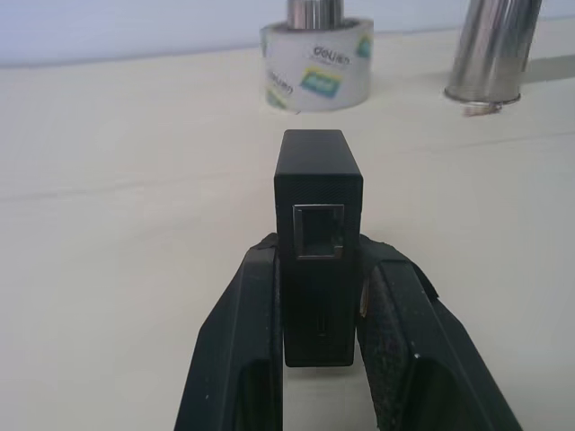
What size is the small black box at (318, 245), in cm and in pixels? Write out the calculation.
Physical size ~ 7.0 cm
Opposite edges: (318, 130), (318, 365)
Size in pixels = 365 - 130 = 235 px
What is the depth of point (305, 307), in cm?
8.7
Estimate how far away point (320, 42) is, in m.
0.28
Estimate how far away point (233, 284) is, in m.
0.07
